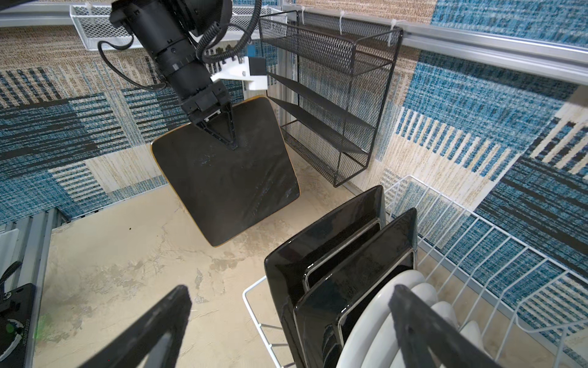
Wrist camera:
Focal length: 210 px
The forward offset of the plate @ column 329, row 308 from the gripper's fingertips along the tool axis is 73 mm.
Relative to where the gripper currently aims, the plate @ column 329, row 308 lies 38 mm right and 114 mm down.
